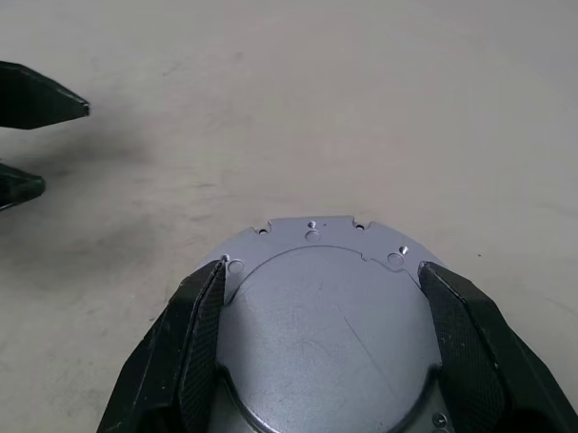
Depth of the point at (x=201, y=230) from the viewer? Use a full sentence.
The distance from the camera to the point at (x=201, y=230) is 15.2cm.
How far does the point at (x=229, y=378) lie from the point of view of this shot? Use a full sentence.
The camera is separated from the point at (x=229, y=378) by 8.6cm.
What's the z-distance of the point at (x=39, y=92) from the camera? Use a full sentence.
The point at (x=39, y=92) is at a depth of 14.1cm.
